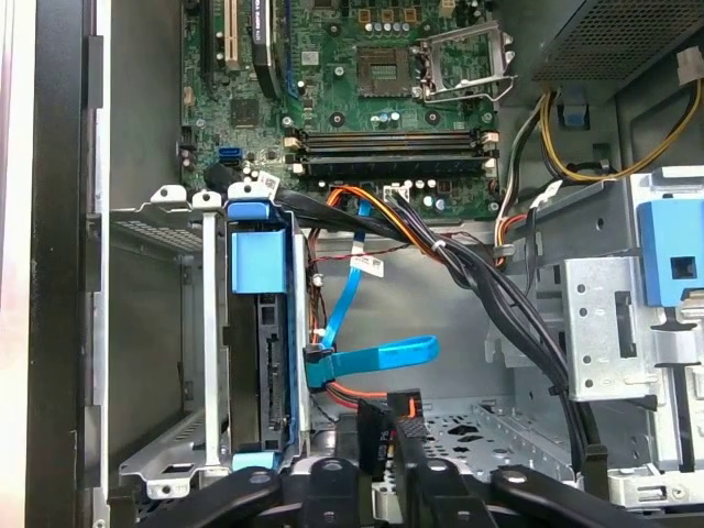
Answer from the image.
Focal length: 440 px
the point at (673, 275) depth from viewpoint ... 18 centimetres
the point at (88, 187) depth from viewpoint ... 17 centimetres
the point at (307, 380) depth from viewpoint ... 20 centimetres
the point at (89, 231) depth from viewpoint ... 17 centimetres
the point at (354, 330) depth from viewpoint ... 35 centimetres
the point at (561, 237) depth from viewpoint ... 25 centimetres
